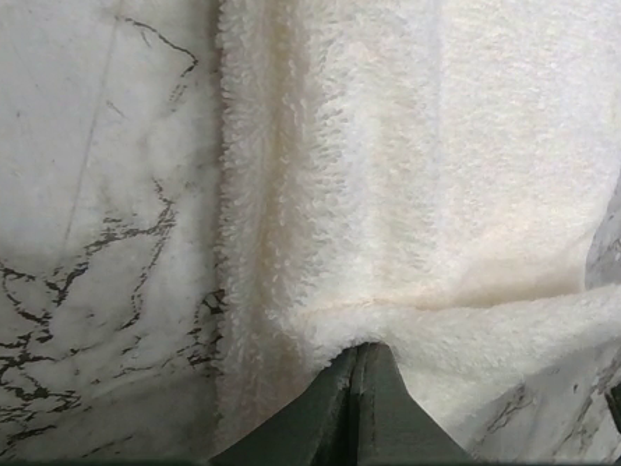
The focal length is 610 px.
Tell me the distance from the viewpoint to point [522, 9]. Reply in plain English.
Around 16.2 cm.
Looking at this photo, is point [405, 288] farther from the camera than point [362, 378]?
Yes.
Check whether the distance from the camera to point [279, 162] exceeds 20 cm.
No.
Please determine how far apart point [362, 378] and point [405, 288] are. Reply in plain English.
3.9 cm
